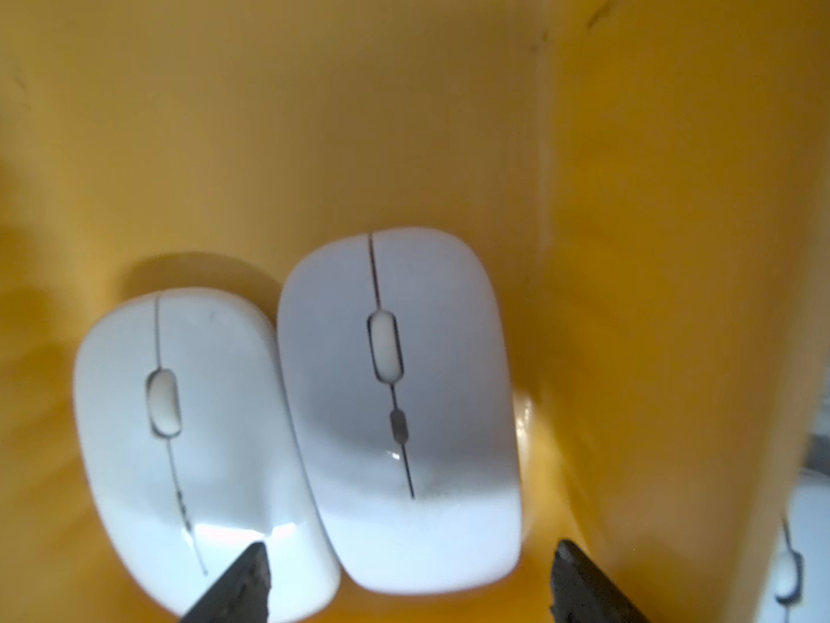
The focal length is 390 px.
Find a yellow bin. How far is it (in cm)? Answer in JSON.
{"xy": [118, 149], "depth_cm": 10.3}
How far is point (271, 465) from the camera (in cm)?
10.2
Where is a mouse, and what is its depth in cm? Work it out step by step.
Location: (394, 363)
Edge pixels: (371, 233), (435, 592)
Size in the image = √((435 - 371)² + (592 - 233)²) = 365 px
Actual size ≈ 9.1 cm
Depth = focal length · actual size / size in the image = 390 · 9.1 / 365 = 9.7 cm
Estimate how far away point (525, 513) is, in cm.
12.7
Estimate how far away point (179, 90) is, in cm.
9.9
